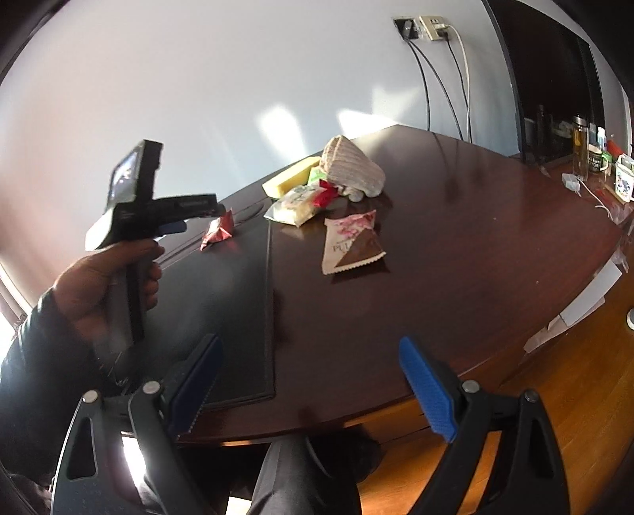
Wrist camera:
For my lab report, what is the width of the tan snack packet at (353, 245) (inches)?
About 1.8 in, judging by the image.
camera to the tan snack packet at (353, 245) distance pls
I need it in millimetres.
The camera is 198 mm from the tan snack packet at (353, 245).
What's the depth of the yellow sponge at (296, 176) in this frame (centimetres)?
About 37.1 cm from the camera.
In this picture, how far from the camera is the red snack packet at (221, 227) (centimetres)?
It's about 35.1 cm away.
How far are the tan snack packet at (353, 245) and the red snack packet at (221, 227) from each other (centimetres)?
I'd say 23.4 cm.
